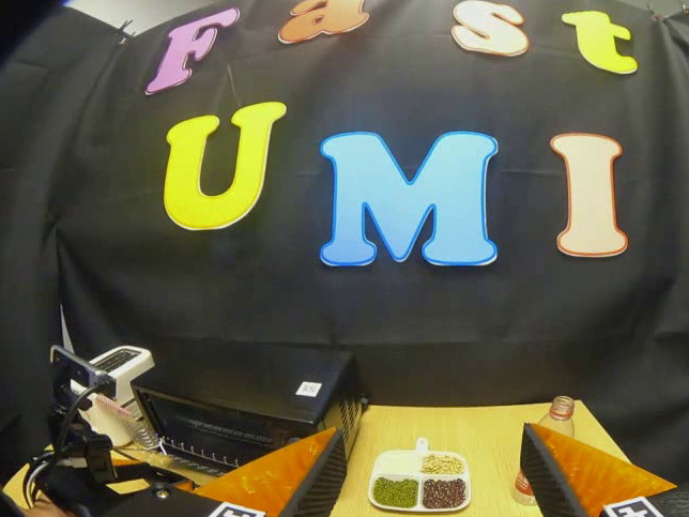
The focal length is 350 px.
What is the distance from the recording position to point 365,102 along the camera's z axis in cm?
65.4

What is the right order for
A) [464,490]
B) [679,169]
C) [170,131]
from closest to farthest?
1. [464,490]
2. [679,169]
3. [170,131]

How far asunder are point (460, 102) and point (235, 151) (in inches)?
19.32

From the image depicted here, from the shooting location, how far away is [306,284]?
0.70 m

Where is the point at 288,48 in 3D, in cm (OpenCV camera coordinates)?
(-17.7, -58.2, 69.0)

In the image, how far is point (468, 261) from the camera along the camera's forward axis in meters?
0.62

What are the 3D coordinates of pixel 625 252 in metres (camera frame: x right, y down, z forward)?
(0.573, -0.031, 0.537)

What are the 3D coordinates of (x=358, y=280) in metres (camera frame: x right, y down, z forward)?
(0.028, 0.050, 0.678)

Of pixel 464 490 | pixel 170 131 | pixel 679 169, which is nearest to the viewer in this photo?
pixel 464 490

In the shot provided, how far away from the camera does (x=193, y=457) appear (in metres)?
0.46

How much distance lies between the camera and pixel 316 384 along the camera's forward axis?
0.47m

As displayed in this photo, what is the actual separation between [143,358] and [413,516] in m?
0.60

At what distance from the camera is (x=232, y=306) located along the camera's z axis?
73.9 centimetres

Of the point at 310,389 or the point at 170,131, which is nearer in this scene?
the point at 310,389

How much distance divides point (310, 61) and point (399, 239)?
1.719ft

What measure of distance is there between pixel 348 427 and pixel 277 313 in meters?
0.32

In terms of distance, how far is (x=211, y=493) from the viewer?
0.269 feet

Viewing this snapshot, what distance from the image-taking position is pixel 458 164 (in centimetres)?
61.4

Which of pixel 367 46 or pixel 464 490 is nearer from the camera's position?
pixel 464 490

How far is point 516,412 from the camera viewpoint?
60.0 centimetres

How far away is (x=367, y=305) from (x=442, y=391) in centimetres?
26.5

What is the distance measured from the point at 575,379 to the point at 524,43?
0.93 m
